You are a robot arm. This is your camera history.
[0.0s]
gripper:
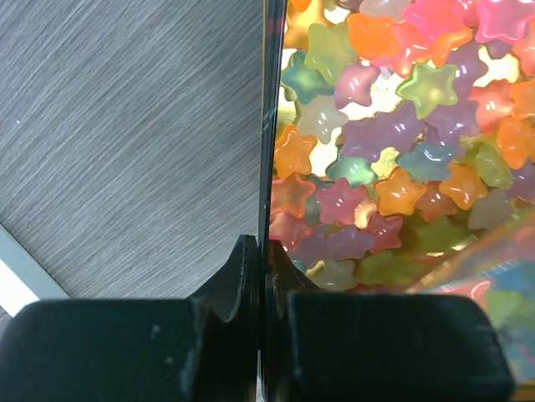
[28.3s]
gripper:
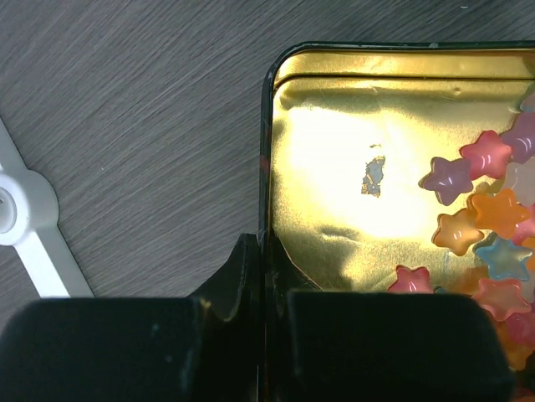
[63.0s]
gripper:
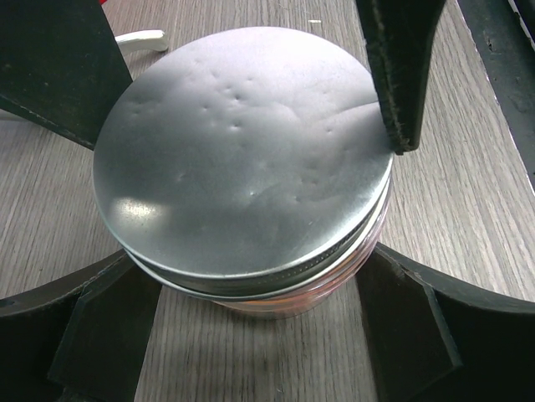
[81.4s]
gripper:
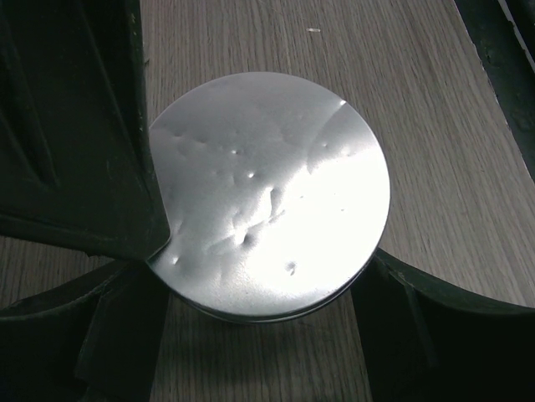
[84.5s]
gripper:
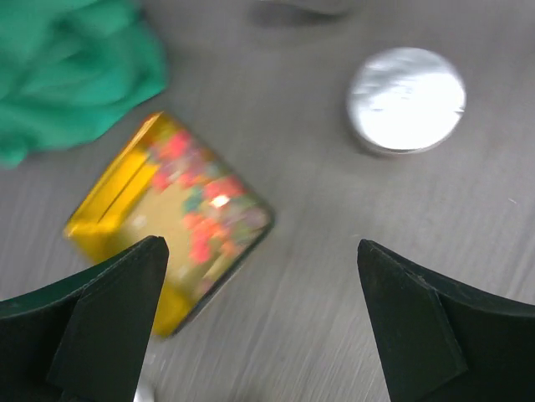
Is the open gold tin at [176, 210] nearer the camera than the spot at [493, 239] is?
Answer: No
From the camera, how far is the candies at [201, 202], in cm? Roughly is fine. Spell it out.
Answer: Thirty-six centimetres
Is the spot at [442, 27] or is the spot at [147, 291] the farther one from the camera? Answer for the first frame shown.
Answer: The spot at [147, 291]
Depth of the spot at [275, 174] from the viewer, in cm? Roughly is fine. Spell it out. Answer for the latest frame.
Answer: Thirty-five centimetres
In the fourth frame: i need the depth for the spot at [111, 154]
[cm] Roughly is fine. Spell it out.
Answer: Seven centimetres
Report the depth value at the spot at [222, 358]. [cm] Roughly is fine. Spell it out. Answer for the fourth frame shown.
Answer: Fourteen centimetres
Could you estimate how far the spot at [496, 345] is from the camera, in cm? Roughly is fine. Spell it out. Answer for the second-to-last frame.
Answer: Five centimetres
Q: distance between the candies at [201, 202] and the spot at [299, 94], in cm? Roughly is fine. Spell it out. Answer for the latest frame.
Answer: Sixteen centimetres
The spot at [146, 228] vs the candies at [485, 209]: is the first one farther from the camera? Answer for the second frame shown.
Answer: Yes
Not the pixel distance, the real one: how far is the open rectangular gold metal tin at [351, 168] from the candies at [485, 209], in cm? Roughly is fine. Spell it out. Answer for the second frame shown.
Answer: Six centimetres
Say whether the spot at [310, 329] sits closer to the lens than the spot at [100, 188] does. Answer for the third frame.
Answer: No
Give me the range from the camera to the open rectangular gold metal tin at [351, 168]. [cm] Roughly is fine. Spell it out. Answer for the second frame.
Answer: Fifteen centimetres
